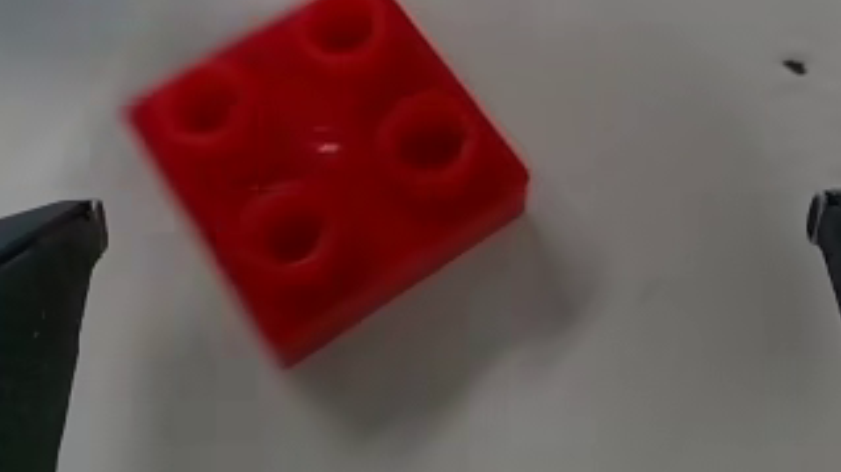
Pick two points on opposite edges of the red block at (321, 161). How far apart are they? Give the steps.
True span ≈ 3.0 cm
Edges: (206, 238), (452, 75)
Span in the image = √((452 − 206)² + (238 − 75)²) = 295 px
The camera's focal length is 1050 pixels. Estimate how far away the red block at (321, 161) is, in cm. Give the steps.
Distance from the camera = focal length × true span ÷ span in the image = 1050 × 3.0 ÷ 295 = 10.7 cm
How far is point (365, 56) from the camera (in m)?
0.107
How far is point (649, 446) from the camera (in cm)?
11.0
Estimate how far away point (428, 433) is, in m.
0.112
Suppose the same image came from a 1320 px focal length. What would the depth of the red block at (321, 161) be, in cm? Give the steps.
Distance from the camera = focal length × true span ÷ span in the image = 1320 × 3.0 ÷ 295 = 13.4 cm
